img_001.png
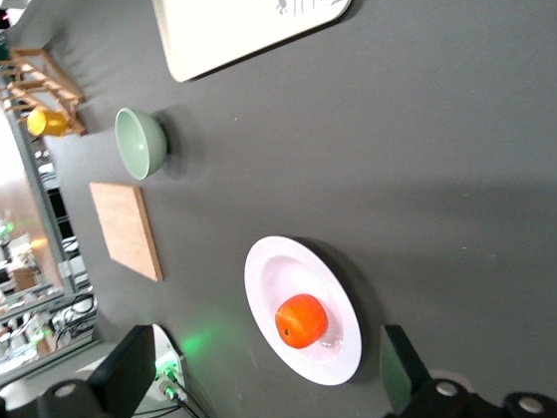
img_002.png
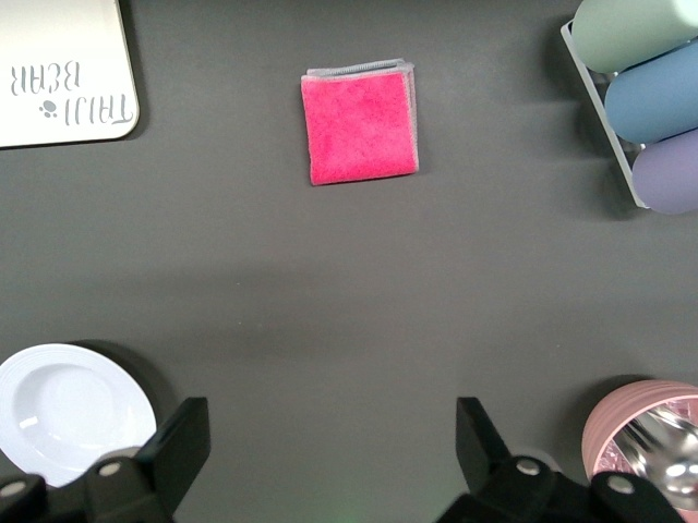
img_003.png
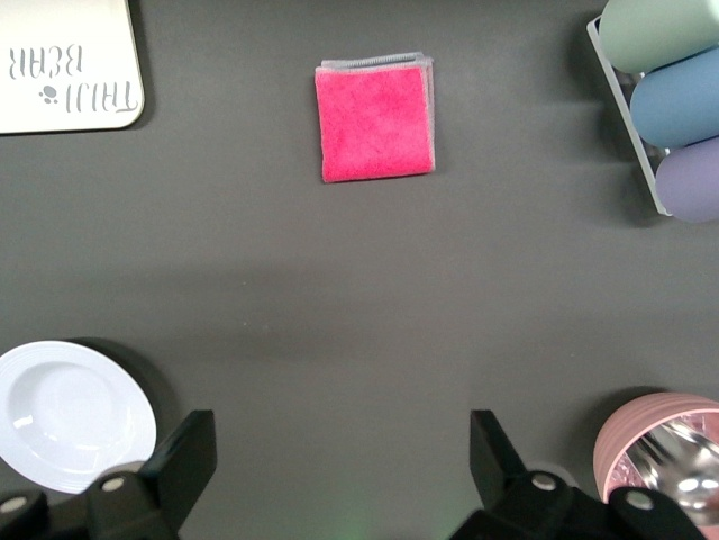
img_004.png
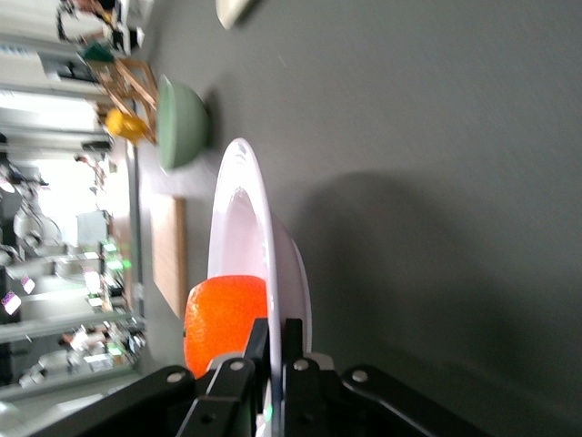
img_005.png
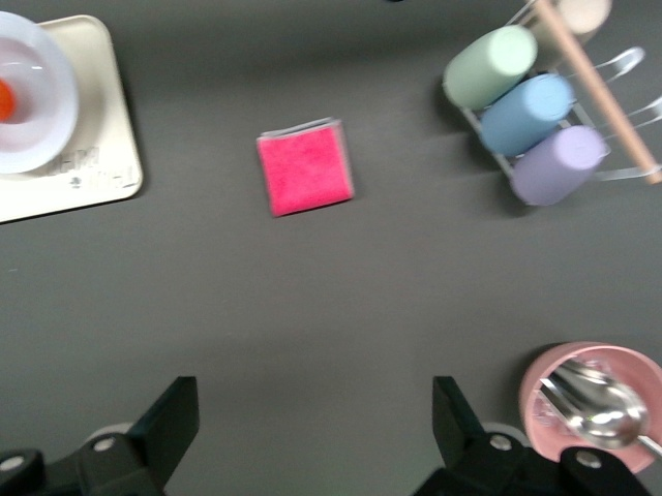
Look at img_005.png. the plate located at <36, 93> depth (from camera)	60 centimetres.
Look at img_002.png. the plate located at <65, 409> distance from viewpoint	57 centimetres.
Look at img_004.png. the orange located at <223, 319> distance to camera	19 centimetres.
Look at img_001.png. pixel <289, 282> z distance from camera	56 centimetres.
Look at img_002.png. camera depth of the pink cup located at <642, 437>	51 centimetres.
